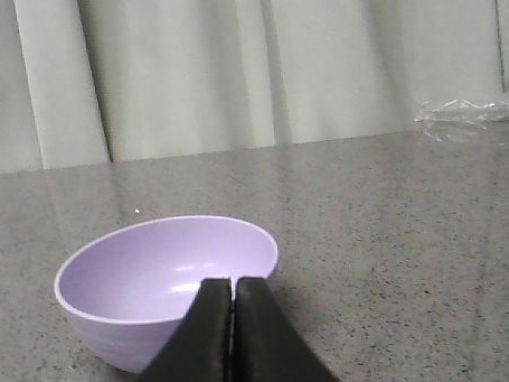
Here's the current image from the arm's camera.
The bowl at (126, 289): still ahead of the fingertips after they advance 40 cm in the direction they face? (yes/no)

no

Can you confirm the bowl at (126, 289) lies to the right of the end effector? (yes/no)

no

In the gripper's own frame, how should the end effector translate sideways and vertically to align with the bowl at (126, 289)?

7.0 cm left, 13.2 cm down

